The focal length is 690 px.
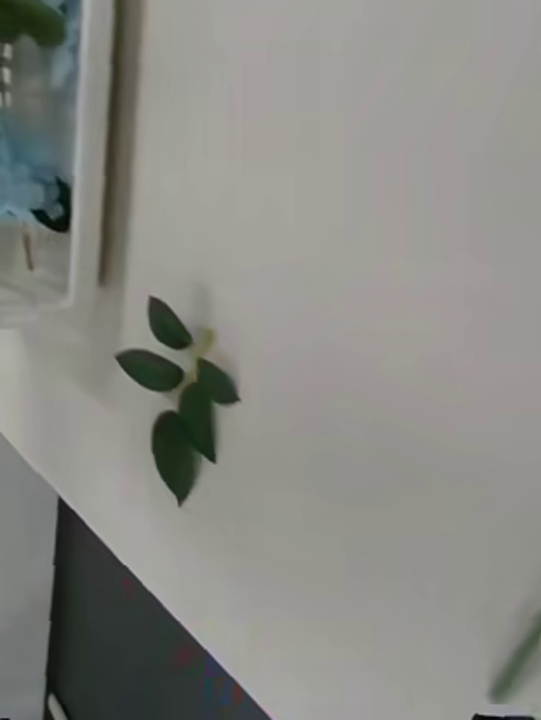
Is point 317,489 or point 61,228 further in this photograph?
point 61,228

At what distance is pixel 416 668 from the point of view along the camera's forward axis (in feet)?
1.089

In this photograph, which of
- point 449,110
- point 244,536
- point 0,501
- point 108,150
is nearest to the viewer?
point 449,110

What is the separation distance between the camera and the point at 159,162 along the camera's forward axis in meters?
0.527

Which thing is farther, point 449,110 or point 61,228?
point 61,228

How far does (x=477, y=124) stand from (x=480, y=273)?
0.063 meters

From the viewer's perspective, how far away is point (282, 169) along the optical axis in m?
0.407

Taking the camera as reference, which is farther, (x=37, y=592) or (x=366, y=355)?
(x=37, y=592)

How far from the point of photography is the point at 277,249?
41.3 cm

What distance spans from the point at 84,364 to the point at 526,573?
0.477 m

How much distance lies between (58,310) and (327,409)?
0.961ft

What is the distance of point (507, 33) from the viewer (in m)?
0.290

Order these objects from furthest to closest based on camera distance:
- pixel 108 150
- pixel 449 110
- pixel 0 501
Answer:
pixel 0 501, pixel 108 150, pixel 449 110

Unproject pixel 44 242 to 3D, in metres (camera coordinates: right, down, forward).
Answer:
(-0.234, -0.121, 0.699)

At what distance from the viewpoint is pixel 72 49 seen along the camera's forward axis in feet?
1.956

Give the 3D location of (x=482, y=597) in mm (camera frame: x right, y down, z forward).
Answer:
(93, 105, 302)

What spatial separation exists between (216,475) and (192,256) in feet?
0.513

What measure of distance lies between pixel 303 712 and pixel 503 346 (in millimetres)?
256

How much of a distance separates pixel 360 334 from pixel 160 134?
26.2 cm

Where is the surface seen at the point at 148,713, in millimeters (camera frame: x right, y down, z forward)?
(-409, 1194, 2207)

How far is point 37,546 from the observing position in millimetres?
2759

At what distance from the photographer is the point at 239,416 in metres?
0.449

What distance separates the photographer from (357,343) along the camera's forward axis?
14.24 inches
